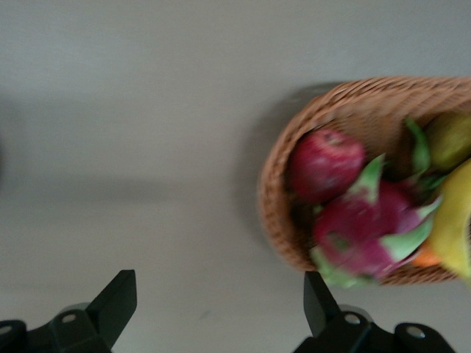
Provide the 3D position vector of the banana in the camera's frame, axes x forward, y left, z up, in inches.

[11.7, -8.7, -2.4]

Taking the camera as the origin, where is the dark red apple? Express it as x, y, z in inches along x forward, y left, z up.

[11.2, -3.5, 0.7]

